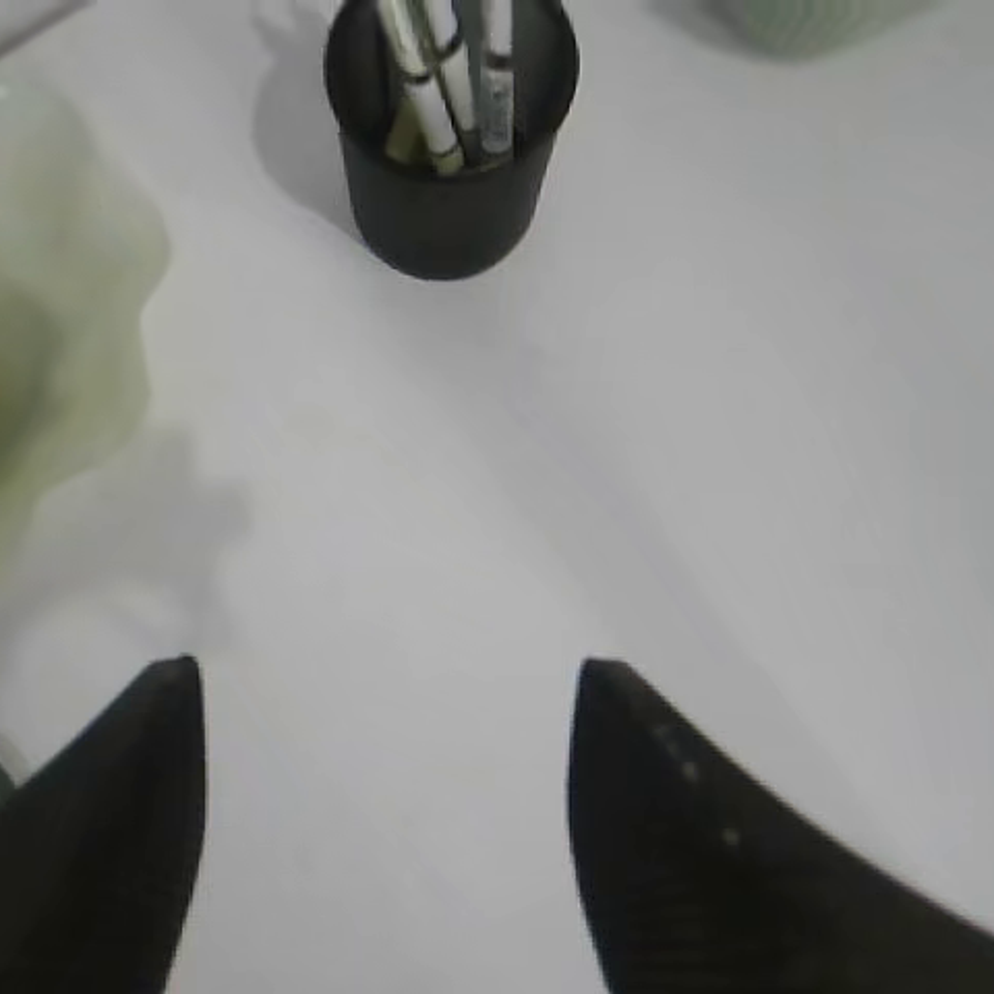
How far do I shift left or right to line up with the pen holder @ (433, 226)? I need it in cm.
2.1 to the right
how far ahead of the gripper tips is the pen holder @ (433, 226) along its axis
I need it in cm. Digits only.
26.9
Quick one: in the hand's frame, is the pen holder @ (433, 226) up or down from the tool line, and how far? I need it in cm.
2.3 up
